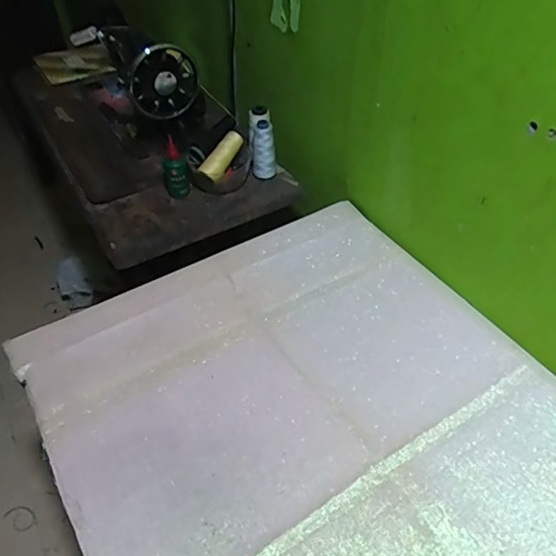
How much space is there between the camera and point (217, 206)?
967 millimetres

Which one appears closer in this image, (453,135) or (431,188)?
(453,135)

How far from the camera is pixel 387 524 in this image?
0.547 metres

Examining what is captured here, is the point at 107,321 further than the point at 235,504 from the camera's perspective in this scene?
Yes

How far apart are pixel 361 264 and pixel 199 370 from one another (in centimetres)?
32.1

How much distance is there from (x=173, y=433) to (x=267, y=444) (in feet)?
0.392

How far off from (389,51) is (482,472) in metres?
0.578

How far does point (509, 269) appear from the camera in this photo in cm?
69.9

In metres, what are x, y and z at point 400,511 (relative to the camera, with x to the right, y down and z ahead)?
(0.136, 0.259, 0.558)

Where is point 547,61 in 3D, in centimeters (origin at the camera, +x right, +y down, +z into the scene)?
(28.6, -23.0, 53.5)

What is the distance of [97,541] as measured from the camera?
0.540 m

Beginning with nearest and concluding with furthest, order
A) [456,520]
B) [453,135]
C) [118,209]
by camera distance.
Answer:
[456,520], [453,135], [118,209]

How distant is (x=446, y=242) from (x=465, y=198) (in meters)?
0.104

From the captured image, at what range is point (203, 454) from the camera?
611mm

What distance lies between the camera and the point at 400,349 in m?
0.714

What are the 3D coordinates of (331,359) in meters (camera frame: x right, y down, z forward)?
(0.076, 0.114, 0.708)

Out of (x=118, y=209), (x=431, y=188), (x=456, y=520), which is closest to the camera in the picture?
(x=456, y=520)

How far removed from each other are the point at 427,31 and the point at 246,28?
534 millimetres

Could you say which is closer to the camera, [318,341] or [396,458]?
[396,458]

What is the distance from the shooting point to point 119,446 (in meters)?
0.614

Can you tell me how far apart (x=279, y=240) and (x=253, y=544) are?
48.7 centimetres

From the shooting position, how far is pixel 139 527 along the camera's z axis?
0.551 meters

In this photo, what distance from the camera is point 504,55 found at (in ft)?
1.879
